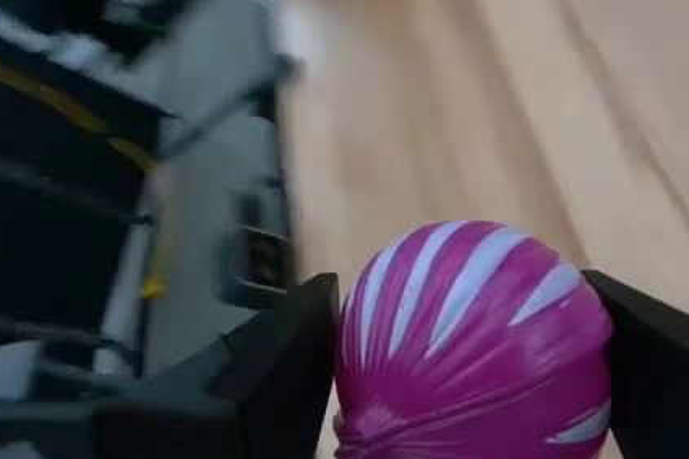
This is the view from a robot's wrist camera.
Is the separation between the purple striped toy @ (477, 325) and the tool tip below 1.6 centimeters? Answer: nope
